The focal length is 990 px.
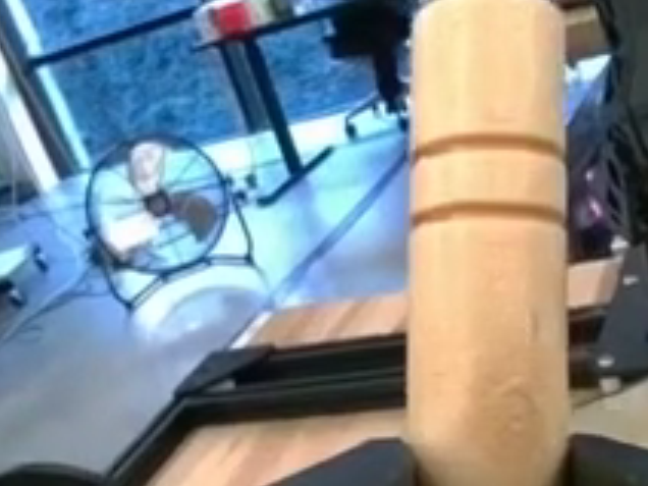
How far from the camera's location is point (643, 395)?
0.295 meters

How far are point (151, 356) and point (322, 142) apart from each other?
1.793 meters

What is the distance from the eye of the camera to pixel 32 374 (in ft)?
12.041

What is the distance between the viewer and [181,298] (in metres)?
3.907

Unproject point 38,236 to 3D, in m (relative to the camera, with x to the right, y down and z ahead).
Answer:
(-1.404, -0.023, 5.004)

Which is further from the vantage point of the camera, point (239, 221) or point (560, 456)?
point (239, 221)

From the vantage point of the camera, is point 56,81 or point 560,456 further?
point 56,81

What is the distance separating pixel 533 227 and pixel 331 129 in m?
4.786

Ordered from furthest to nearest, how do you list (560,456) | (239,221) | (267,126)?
(267,126) > (239,221) > (560,456)

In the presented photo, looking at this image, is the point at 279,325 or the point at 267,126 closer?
the point at 279,325

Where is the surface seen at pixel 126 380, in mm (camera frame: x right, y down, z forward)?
(-648, 459, 3304)

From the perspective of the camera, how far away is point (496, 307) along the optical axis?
10.8 centimetres

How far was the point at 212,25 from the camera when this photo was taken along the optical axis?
4586mm

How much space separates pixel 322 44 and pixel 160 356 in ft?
6.298

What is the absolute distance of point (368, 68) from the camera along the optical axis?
15.116 feet

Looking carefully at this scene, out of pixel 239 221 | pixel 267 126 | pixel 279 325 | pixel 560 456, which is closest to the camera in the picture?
pixel 560 456

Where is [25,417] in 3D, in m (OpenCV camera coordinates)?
(-0.972, 0.574, 3.274)

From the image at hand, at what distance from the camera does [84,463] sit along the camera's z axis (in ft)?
9.255

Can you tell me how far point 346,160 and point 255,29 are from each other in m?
0.840

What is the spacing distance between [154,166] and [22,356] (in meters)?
0.918

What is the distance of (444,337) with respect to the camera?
10.9 centimetres

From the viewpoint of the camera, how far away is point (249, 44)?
4.733 meters
